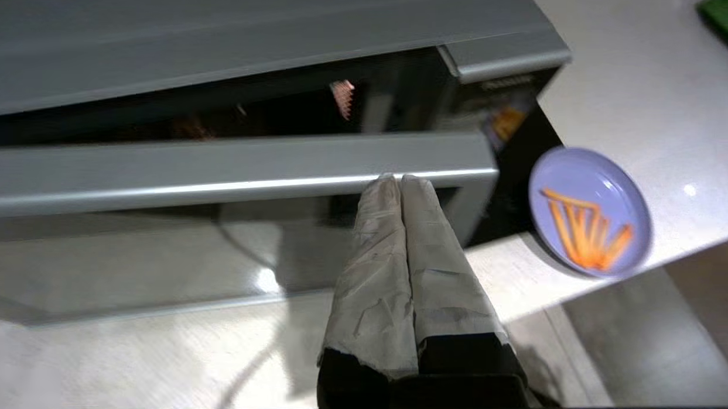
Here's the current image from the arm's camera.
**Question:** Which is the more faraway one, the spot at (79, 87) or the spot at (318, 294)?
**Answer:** The spot at (318, 294)

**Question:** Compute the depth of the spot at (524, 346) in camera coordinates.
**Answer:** Around 1.281 meters

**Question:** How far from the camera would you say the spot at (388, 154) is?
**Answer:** Around 0.198 meters

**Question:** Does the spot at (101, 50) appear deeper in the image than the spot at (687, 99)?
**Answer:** No

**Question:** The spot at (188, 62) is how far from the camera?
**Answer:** Around 0.210 meters

